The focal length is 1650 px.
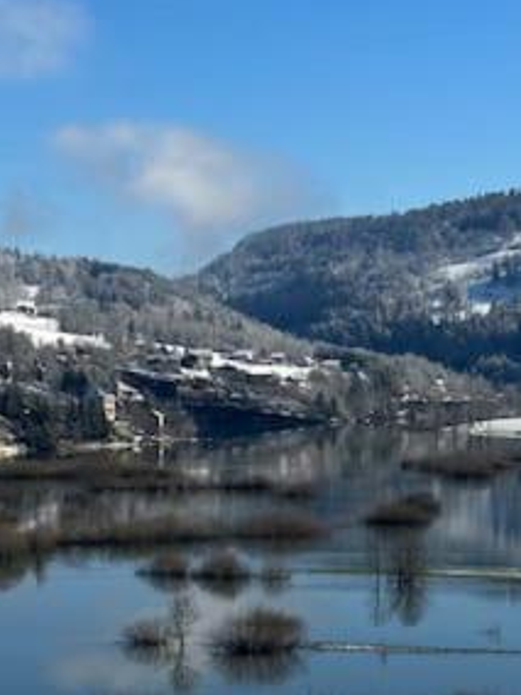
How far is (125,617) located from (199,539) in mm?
10830

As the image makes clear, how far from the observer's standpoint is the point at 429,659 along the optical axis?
22824 millimetres

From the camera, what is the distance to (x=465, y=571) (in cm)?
3207

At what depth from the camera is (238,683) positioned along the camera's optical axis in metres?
21.2

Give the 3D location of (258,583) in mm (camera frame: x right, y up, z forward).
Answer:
(-47, -4422, 30784)

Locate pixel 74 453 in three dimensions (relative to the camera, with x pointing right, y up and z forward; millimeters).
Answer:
(-7523, -4324, 66611)

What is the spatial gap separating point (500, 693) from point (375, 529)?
19.5m

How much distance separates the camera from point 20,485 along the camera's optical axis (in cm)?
5388

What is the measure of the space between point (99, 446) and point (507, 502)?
27017mm

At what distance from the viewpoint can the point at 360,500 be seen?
47404 mm

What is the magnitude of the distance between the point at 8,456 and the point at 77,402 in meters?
8.72

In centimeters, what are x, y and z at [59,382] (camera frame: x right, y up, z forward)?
(-970, -174, 7970)

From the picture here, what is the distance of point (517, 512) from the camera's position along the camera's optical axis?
4394cm

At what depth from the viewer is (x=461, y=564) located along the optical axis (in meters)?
33.1

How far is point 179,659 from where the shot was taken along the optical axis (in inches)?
894

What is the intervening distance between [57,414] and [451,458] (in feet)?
60.7

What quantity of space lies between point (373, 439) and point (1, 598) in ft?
168

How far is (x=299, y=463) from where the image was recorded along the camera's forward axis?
2483 inches
